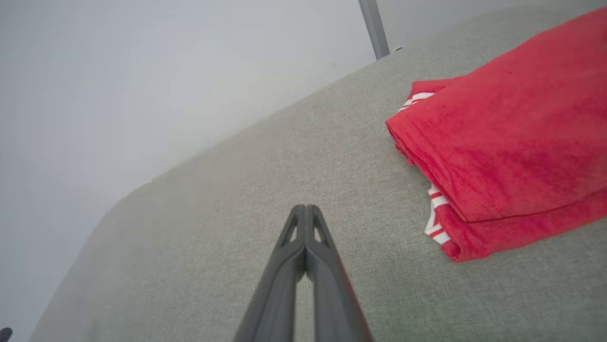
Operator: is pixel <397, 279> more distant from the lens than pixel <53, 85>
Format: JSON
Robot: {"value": false}
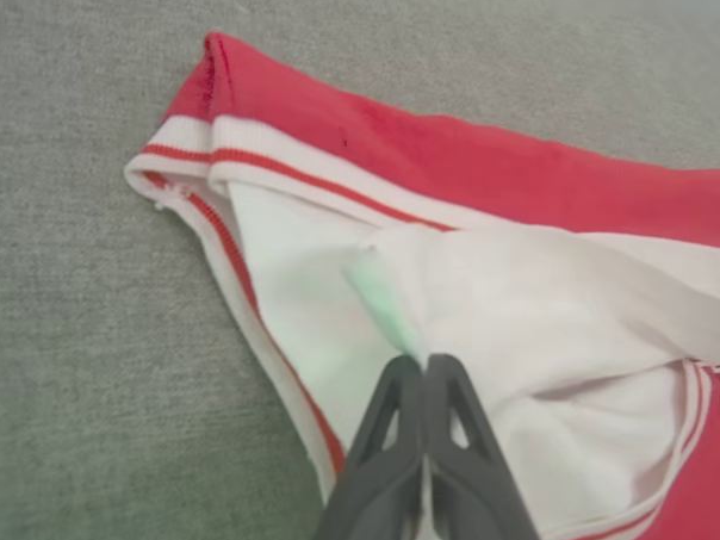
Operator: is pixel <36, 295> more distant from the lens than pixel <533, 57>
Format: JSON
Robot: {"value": false}
